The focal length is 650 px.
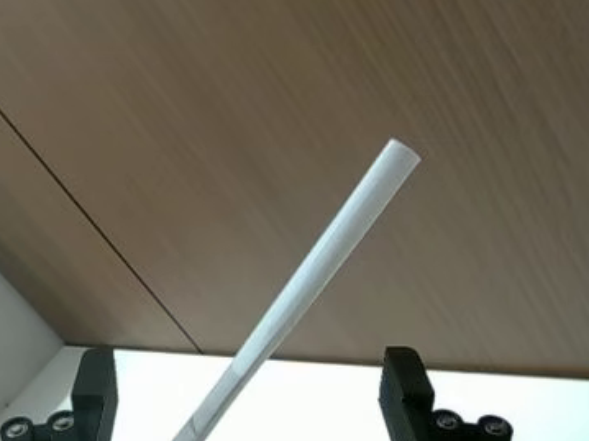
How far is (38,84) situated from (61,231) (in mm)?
214

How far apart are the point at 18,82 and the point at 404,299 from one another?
0.353 m

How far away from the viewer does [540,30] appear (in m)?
0.280

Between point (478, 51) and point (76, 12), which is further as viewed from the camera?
point (76, 12)

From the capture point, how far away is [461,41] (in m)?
0.300

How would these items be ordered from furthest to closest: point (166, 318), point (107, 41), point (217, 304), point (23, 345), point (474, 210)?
point (23, 345) → point (166, 318) → point (217, 304) → point (107, 41) → point (474, 210)

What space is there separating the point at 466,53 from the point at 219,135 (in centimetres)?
18.0

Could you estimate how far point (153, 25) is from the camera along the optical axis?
38.9 centimetres

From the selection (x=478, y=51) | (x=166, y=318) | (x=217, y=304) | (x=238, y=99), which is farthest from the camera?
(x=166, y=318)

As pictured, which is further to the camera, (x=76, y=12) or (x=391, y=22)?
(x=76, y=12)

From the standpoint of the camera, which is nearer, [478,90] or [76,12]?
[478,90]

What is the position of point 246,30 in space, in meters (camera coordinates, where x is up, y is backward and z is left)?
(0.105, -0.356, 0.027)

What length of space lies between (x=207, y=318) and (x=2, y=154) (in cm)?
26.7

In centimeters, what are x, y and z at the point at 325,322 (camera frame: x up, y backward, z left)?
(-8.1, -51.9, -2.3)

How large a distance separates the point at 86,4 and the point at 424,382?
35.0 cm

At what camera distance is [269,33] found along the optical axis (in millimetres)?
351

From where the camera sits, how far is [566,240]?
1.140ft

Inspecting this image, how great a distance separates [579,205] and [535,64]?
0.078 m

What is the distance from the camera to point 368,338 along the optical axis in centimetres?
50.1

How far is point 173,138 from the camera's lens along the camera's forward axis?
458 millimetres

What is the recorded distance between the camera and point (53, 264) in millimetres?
748

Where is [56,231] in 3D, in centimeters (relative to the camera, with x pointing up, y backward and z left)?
(-1.3, -67.8, 26.0)

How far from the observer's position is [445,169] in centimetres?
35.4
